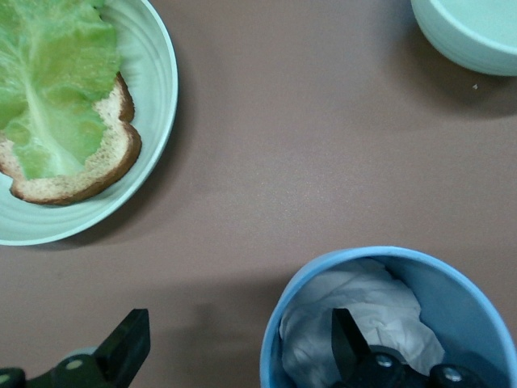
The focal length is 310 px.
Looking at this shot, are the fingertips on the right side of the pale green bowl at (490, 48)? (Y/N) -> N
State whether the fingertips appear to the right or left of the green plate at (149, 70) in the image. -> right
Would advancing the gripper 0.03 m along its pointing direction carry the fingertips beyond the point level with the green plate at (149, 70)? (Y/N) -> N
